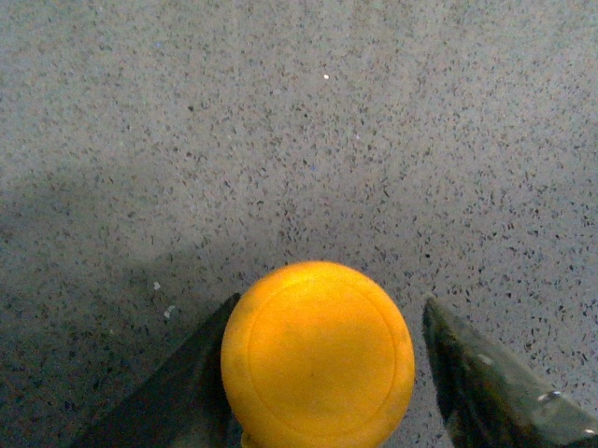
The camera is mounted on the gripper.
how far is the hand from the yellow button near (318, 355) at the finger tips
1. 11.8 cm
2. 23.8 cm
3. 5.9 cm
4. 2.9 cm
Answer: 4
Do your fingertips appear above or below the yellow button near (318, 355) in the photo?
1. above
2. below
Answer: 1
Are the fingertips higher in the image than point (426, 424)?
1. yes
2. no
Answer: 1
